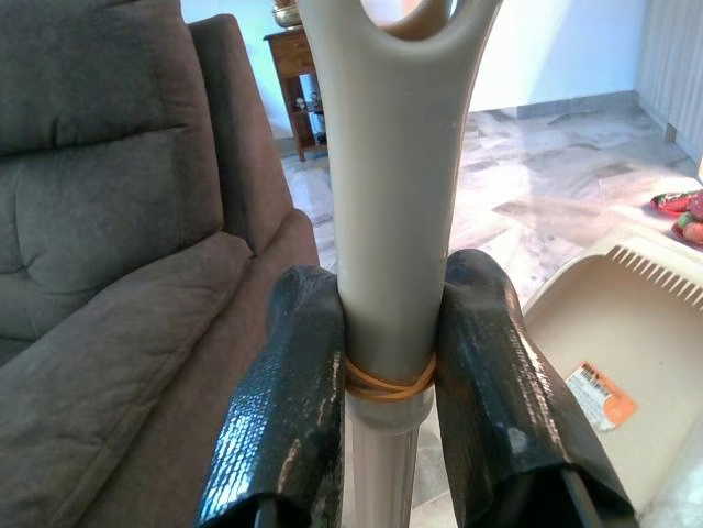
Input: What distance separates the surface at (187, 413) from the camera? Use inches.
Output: 22.1
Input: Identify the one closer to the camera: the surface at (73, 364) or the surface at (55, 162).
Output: surface at (73, 364)
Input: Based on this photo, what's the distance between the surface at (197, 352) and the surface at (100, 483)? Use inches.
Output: 7.7
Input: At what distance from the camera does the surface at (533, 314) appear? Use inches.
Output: 20.0
